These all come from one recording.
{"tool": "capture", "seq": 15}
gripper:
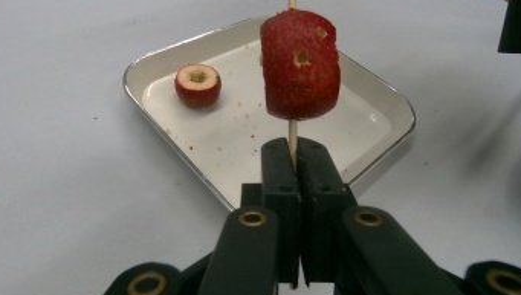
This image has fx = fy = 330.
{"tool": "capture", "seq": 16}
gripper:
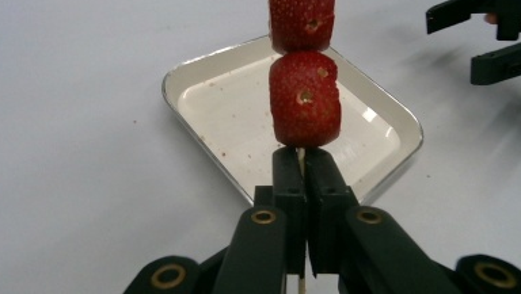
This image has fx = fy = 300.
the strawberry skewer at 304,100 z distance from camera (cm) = 9
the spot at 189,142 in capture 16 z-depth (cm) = 19
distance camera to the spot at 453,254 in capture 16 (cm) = 18
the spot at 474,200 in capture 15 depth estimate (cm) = 20
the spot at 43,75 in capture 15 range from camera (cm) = 22
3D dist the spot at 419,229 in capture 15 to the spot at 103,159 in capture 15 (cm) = 18
